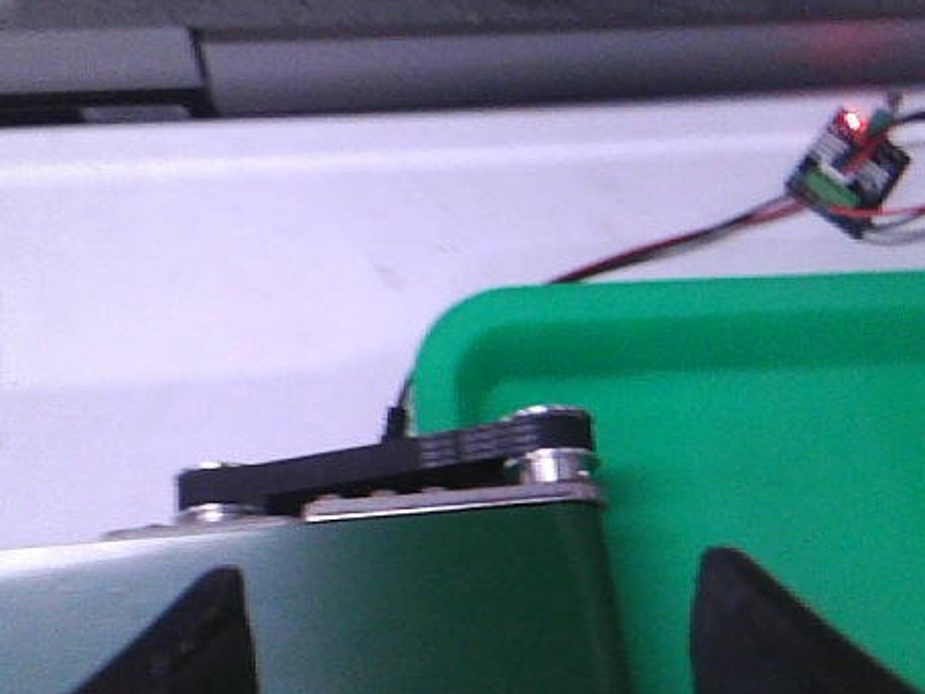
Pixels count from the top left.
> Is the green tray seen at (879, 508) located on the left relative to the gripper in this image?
no
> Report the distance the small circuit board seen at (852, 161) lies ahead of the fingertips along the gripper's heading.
about 300 mm
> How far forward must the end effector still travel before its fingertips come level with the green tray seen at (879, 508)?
about 203 mm
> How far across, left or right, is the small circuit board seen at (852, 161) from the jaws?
right 153 mm
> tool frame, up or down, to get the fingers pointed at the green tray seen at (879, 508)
down
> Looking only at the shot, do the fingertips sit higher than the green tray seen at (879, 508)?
no
